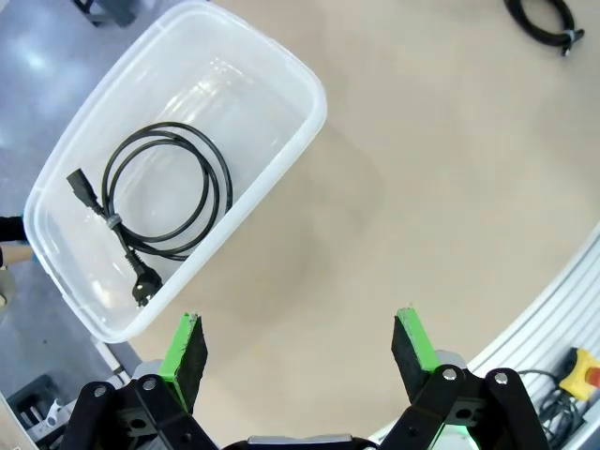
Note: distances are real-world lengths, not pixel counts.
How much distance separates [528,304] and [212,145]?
43.3 cm

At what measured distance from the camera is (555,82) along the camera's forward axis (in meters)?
0.34

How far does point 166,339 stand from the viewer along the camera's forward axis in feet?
1.34

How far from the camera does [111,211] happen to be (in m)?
0.36

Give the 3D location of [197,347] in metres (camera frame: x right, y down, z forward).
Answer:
(-0.040, 0.046, 0.126)

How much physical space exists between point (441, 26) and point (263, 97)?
0.839ft

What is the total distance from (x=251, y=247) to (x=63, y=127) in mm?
1688

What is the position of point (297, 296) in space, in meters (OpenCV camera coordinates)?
(-0.001, 0.075, 0.389)

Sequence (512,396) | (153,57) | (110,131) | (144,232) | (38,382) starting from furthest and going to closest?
1. (38,382)
2. (144,232)
3. (110,131)
4. (153,57)
5. (512,396)

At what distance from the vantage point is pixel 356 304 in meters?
0.38

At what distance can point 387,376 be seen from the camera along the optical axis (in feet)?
1.24

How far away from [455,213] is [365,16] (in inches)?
10.90

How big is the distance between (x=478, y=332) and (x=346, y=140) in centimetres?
28.2

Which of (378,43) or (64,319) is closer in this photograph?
(378,43)

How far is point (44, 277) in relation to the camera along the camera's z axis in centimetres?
144.9

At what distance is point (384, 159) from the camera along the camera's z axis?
0.38 metres

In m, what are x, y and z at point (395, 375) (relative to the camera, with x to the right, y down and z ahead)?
(0.117, 0.174, 0.376)

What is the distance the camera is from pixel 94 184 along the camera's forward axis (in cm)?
39.5

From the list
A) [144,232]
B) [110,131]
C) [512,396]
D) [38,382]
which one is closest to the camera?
[512,396]

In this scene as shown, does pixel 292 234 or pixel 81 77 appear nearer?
pixel 292 234

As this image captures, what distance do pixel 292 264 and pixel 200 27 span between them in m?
0.29

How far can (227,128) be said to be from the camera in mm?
391

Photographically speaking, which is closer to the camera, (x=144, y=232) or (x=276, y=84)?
(x=276, y=84)
